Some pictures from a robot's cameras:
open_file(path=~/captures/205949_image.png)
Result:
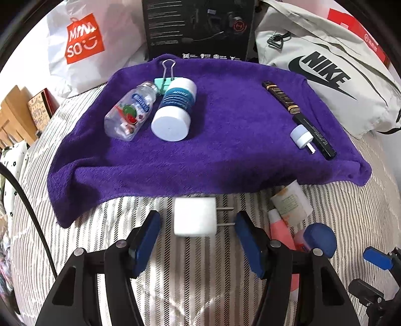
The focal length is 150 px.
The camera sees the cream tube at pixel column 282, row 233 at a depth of 104 millimetres.
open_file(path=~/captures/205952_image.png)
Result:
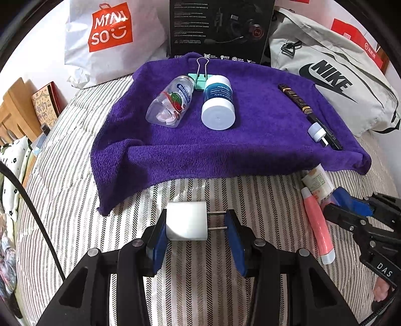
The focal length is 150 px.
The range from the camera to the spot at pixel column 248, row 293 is 93 millimetres.
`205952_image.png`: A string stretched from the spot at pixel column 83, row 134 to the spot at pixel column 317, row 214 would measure 309 millimetres.
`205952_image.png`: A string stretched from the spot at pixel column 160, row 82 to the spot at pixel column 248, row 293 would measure 289 millimetres.
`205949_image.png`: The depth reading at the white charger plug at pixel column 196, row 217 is 101 millimetres.
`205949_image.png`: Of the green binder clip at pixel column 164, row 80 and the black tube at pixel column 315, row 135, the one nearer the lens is the black tube.
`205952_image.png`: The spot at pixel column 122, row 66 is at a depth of 218 millimetres.
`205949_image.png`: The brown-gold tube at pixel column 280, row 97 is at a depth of 190 millimetres.
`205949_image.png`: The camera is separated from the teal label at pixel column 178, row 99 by 137 millimetres.
